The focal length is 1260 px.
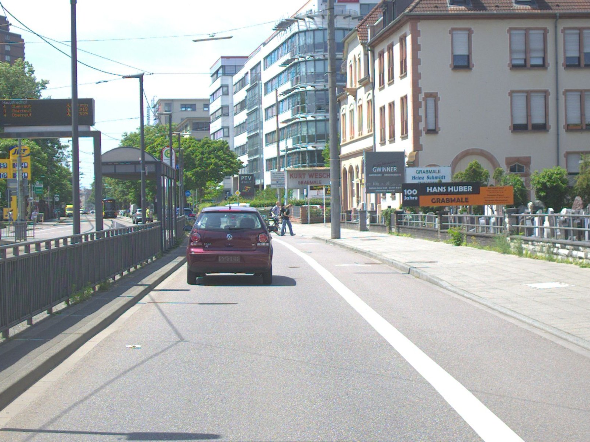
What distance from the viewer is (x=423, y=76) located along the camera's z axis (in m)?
67.7

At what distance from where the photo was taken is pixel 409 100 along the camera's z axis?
2822 inches

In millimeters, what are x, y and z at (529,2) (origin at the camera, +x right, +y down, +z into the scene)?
(12559, -11637, 67795)

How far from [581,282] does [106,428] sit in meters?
15.0

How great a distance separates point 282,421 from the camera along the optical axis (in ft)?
28.2

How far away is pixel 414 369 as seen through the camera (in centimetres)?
1128

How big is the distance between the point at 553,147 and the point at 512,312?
51.7 metres

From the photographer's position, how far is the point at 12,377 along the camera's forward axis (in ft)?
32.4

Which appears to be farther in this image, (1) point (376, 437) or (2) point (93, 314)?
(2) point (93, 314)

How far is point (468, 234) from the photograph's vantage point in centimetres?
3941

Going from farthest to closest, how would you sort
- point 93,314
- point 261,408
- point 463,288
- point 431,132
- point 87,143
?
point 431,132
point 463,288
point 87,143
point 93,314
point 261,408

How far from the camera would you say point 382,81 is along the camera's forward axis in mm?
79200

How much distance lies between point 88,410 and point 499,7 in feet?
201

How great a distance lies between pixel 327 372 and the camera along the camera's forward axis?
11110 millimetres

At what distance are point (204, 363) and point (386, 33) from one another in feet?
226

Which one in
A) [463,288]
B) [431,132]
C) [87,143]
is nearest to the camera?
[87,143]

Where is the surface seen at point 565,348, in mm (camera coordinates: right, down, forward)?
(2793, 1314, 13134)

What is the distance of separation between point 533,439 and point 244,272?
14925 mm

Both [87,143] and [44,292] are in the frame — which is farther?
[87,143]

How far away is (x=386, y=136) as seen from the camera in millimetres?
79071

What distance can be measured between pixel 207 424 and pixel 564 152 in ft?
202

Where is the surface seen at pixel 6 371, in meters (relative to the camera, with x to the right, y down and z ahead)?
(-2.34, 1.21, 10.21)

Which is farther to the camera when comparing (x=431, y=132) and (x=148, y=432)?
(x=431, y=132)
